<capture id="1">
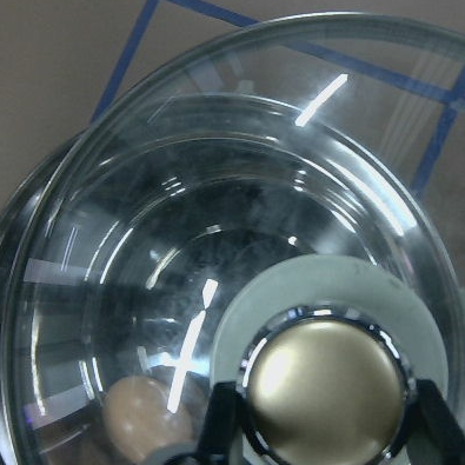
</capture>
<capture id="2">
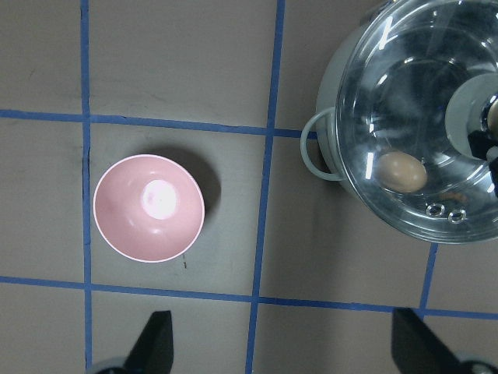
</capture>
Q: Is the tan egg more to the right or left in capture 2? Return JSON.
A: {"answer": "right"}
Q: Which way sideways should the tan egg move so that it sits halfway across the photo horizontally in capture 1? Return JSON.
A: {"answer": "right"}
